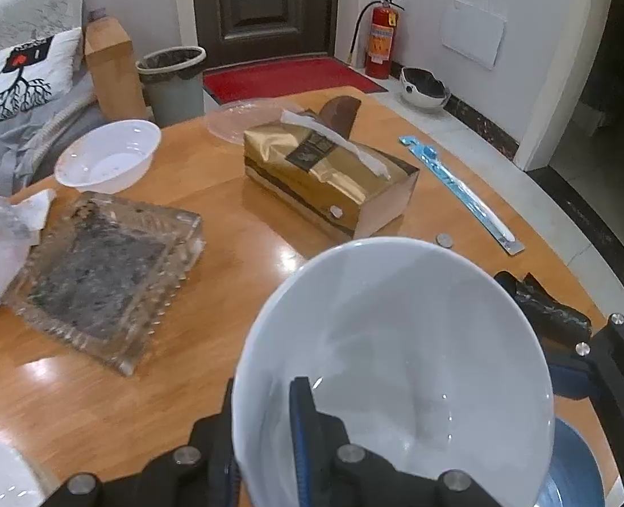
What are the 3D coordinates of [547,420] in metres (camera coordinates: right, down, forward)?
(0.094, 0.059, 0.101)

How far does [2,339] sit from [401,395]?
1.170 feet

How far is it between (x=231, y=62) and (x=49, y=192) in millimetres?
1746

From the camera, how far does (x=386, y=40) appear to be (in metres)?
1.642

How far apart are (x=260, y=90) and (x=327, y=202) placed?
59.26 inches

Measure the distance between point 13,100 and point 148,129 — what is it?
35.68 inches

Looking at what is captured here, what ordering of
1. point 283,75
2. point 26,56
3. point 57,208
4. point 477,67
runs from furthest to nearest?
point 283,75
point 477,67
point 26,56
point 57,208

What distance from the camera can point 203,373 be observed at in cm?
24.6

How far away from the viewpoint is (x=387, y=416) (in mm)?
145

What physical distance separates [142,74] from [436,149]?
109.7 cm

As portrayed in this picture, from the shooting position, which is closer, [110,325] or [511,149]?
[110,325]

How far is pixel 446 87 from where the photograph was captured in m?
1.538

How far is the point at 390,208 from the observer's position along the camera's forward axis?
33.9 centimetres

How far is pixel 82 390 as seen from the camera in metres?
0.221

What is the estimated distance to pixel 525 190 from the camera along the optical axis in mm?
1336

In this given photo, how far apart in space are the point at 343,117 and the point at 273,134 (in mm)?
202

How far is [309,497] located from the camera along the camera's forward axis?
6.5 cm

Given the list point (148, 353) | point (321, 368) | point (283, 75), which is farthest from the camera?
point (283, 75)

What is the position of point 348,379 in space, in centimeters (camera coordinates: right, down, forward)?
(1.7, 5.5, 14.6)

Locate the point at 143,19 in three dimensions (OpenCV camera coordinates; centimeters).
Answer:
(-68.3, -107.2, 114.8)

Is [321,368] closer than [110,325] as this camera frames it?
Yes

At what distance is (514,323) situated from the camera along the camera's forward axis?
0.123m
